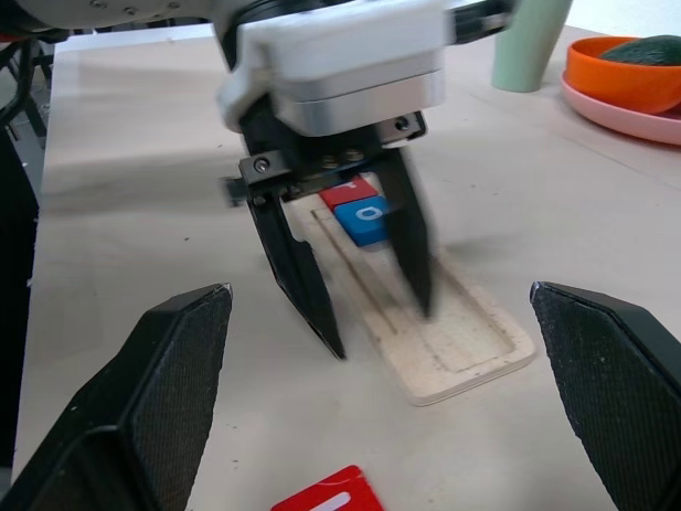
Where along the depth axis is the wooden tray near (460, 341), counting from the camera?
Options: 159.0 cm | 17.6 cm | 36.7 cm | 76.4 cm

17.6 cm

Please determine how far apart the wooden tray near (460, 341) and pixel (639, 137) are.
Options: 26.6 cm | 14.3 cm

26.6 cm

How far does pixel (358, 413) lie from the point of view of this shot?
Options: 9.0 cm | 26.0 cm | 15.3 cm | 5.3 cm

15.3 cm

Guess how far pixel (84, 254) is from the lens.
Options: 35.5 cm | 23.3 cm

23.3 cm

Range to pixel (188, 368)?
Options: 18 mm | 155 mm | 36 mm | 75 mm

75 mm

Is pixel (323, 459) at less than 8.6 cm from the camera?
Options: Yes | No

No

